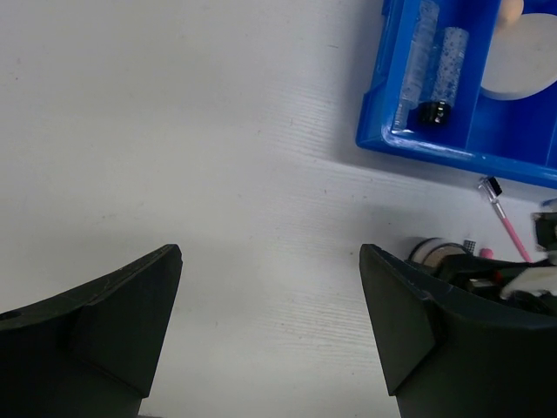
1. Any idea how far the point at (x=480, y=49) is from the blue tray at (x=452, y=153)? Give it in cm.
11 cm
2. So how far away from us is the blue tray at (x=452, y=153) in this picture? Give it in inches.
11 in
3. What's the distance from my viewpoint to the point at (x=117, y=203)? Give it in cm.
34 cm
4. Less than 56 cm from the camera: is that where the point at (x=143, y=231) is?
Yep
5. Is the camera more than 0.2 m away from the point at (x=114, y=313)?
Nope
